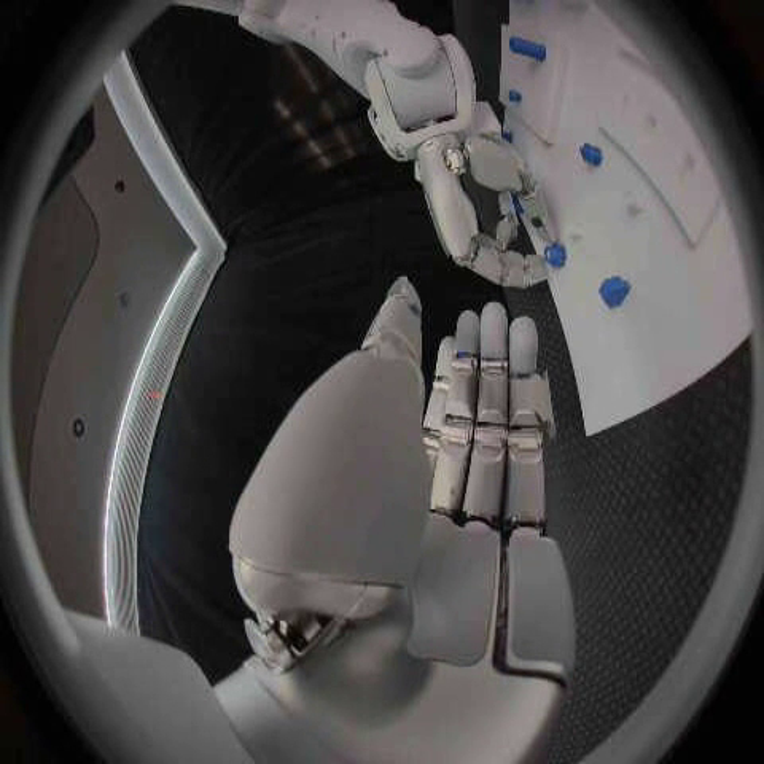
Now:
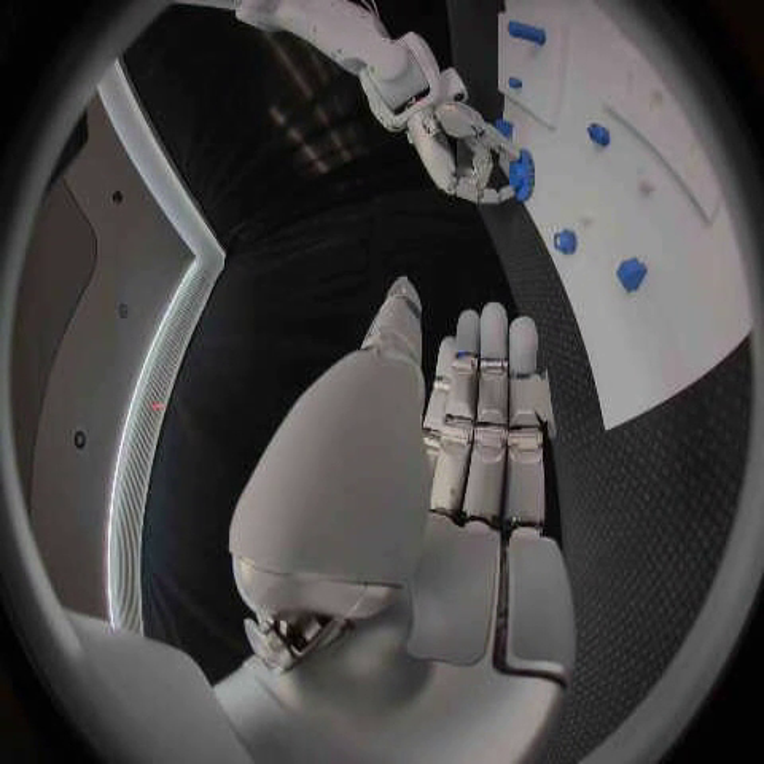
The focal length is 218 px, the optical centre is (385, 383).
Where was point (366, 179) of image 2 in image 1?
[369, 176]
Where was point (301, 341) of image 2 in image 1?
[300, 336]
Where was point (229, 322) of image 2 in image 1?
[229, 314]
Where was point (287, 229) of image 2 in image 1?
[288, 224]
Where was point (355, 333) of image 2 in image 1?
[355, 332]
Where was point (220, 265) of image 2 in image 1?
[221, 256]
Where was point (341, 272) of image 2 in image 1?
[341, 269]
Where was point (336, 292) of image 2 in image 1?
[336, 288]
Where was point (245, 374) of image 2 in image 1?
[245, 367]
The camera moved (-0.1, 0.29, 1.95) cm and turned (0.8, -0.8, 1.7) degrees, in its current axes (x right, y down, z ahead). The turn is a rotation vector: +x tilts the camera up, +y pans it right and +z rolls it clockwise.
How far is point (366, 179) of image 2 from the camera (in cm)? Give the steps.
Match in image 1: (369, 176)
Lens distortion: small
Corrected for the turn = (369, 176) rotated by (-0.8, 0.8, -1.7) degrees = (366, 182)
Shift in y = 182 − 179 = 3 px, too small to triangulate
Estimated depth ≈ 117.0 cm
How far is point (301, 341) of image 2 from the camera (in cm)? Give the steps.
Match in image 1: (300, 336)
Lens distortion: small
Corrected for the turn = (300, 336) rotated by (-0.8, 0.8, -1.7) degrees = (302, 342)
Shift in x = 302 − 301 = 1 px, too small to triangulate
Estimated depth ≈ 87.5 cm
